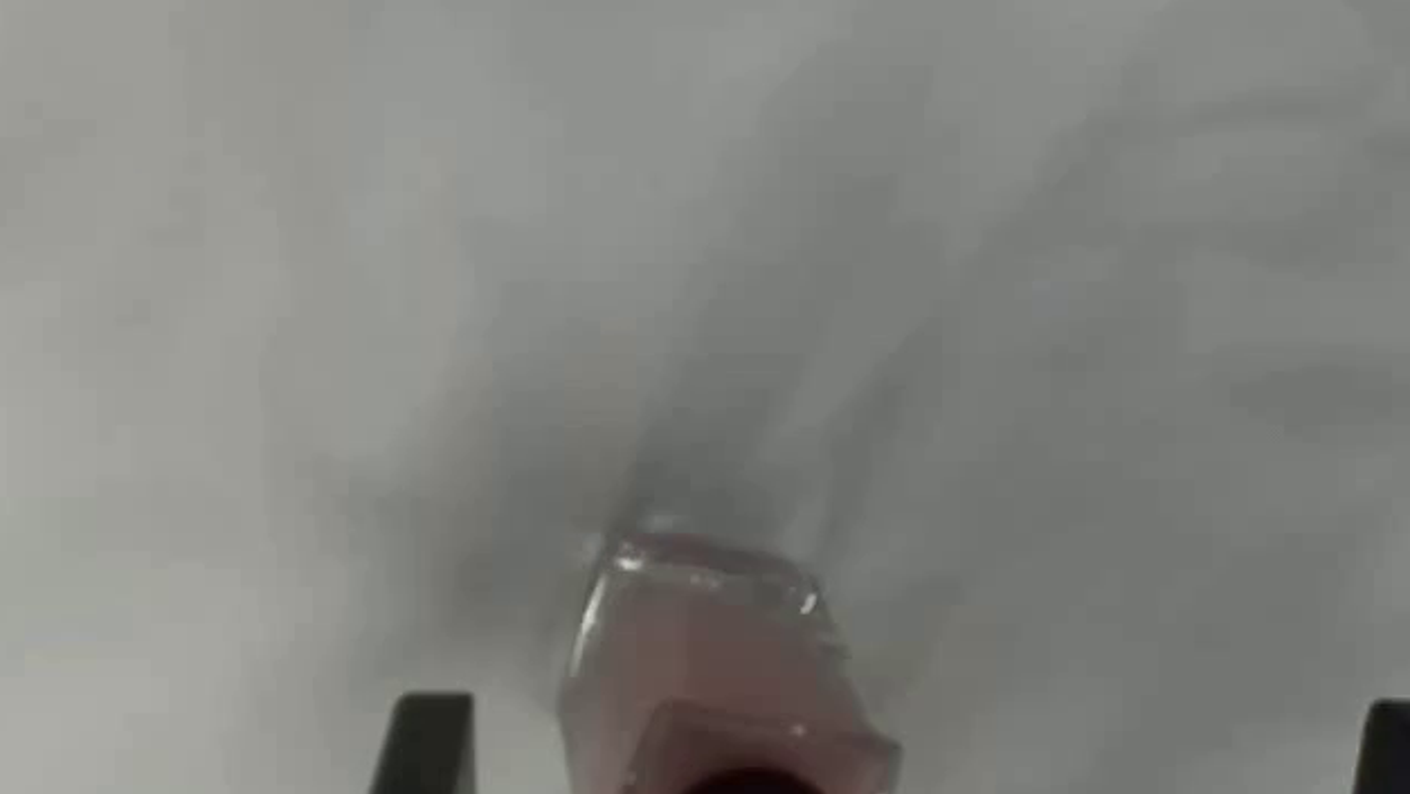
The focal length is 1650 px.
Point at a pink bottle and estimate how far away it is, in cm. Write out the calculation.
Pixel: (705, 687)
Opposite edges: (565, 746), (855, 693)
Span in the image = sqrt((855 - 565)^2 + (746 - 693)^2) = 295 px
Real span: about 3.4 cm
Distance = focal length * real span / span in the image = 1650 * 3.4 / 295 = 19.0 cm
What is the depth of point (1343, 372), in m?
0.199
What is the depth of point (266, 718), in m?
0.204
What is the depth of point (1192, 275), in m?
0.192
